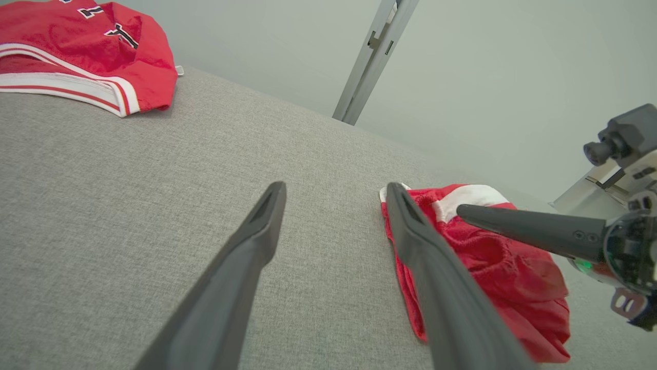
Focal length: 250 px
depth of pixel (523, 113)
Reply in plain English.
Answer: Around 79.1 cm.
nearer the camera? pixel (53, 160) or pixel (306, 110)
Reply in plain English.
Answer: The nearer one is pixel (53, 160).
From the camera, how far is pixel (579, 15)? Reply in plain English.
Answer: 62.4 cm, roughly.
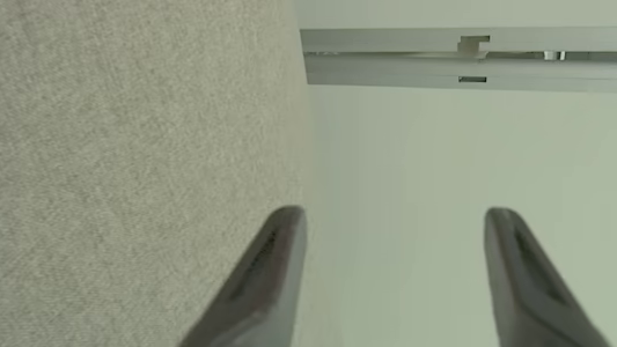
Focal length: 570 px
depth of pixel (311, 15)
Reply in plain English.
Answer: Around 71.3 cm.
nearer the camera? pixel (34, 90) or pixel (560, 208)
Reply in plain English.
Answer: The nearer one is pixel (34, 90).
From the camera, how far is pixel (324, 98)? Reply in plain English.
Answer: 77.5 cm, roughly.
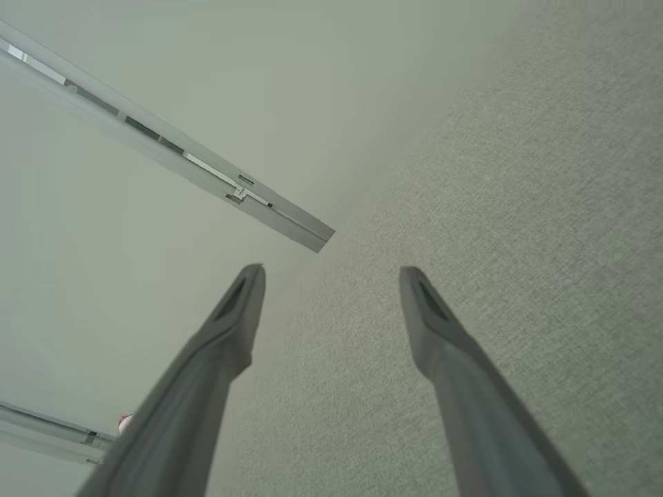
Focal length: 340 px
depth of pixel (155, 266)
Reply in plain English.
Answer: Around 80.8 cm.
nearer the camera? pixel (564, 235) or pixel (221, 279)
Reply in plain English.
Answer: The nearer one is pixel (564, 235).
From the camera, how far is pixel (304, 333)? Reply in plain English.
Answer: 37.7 cm, roughly.
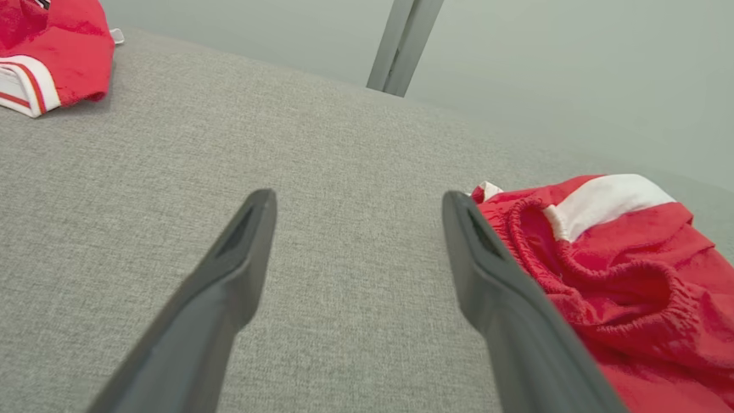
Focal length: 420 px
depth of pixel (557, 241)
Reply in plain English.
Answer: Around 23.5 cm.
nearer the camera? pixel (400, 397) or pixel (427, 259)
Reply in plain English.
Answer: The nearer one is pixel (400, 397).
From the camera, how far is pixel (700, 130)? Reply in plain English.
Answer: 89.7 cm, roughly.
